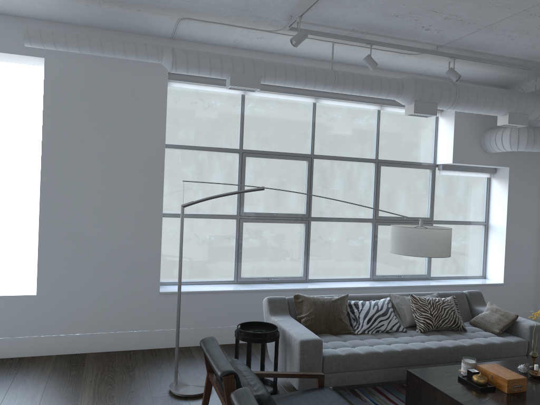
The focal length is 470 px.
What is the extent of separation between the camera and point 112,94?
15.4 feet

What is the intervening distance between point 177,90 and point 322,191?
841cm

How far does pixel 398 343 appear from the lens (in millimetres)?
4106

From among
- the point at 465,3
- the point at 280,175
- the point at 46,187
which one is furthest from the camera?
the point at 280,175

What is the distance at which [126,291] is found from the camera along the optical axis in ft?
15.7

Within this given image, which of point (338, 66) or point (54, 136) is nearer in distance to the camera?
point (54, 136)

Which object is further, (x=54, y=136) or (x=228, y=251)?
(x=228, y=251)

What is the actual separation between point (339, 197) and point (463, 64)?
1872 centimetres

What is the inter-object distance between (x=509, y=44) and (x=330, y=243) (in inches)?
736

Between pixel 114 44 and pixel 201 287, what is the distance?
2652mm

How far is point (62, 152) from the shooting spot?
4.55 metres

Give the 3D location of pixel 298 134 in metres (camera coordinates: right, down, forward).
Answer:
(1.40, -3.37, 23.23)

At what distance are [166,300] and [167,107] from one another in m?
15.3

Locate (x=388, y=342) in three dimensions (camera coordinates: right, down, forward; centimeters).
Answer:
(105, 123, 412)

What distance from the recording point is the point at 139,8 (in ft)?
13.3

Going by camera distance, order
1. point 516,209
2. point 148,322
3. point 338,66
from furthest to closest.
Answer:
point 516,209, point 338,66, point 148,322

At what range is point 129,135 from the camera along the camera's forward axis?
4.75 metres

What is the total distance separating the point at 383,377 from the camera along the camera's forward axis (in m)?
3.88

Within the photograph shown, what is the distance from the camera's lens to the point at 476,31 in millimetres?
4266

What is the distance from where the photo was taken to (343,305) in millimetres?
4442

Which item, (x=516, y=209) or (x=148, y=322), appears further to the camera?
(x=516, y=209)

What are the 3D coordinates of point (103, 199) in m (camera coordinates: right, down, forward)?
(-1.67, -0.03, 4.68)

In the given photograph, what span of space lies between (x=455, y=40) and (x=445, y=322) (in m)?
2.72
